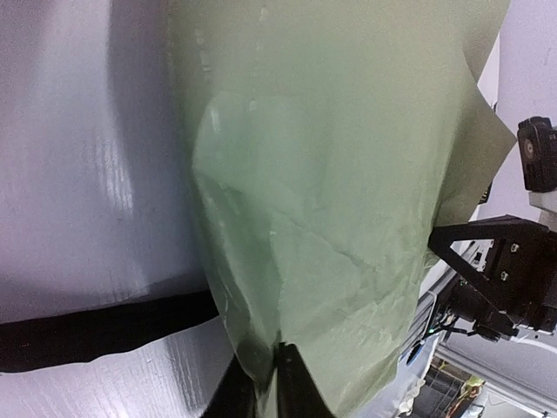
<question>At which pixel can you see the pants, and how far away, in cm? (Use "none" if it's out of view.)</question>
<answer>none</answer>
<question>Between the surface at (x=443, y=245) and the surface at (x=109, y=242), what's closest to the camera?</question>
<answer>The surface at (x=109, y=242).</answer>
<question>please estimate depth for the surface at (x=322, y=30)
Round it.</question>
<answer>11 centimetres.</answer>
